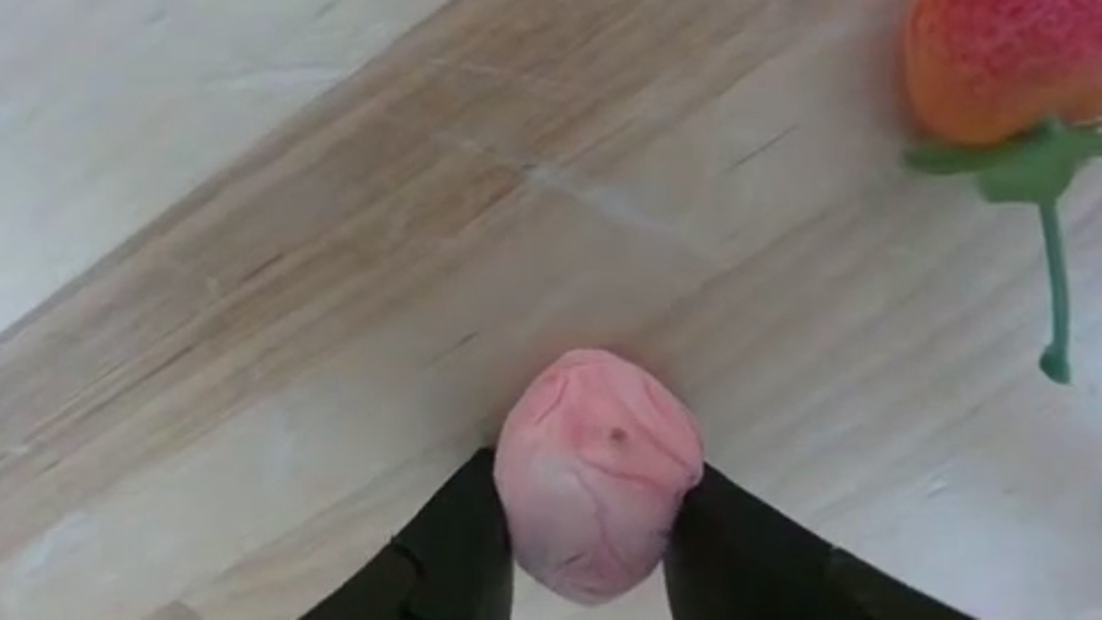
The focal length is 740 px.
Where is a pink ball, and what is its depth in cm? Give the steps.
Position in the image: (600, 451)
Endpoints: (538, 580), (642, 371)
Size in pixels = √((642 − 538)² + (580 − 371)²) = 233 px
Real size ≈ 2.8 cm
Depth = focal length × real size ÷ size in pixels = 740 × 2.8 ÷ 233 = 8.9 cm
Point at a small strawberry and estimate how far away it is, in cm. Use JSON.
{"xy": [1032, 44], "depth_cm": 7.2}
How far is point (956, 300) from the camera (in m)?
0.099
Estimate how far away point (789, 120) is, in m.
0.088
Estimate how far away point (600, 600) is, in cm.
9.2
